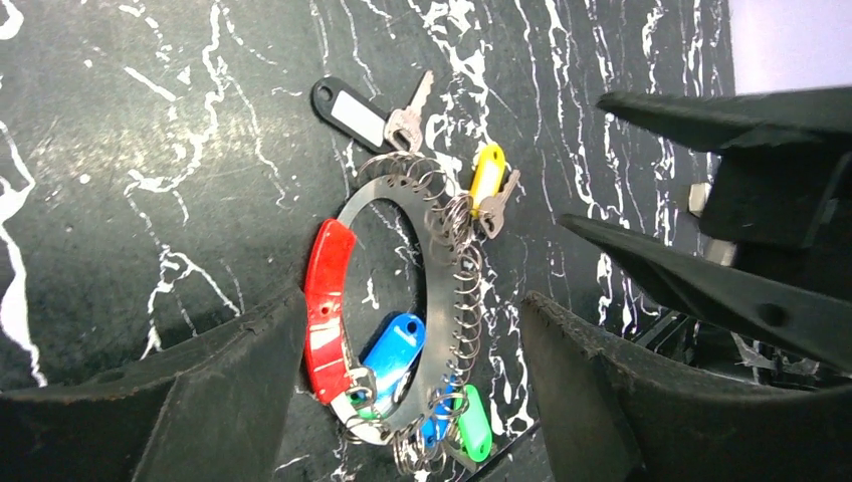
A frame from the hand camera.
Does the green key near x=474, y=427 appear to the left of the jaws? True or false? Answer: false
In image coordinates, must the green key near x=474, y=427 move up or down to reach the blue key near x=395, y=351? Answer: up
